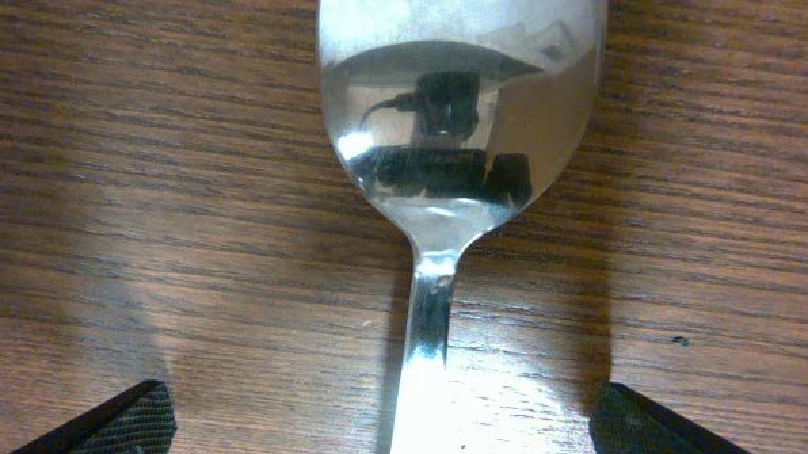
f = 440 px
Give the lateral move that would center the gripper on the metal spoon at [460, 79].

Approximately 0.013 m right.

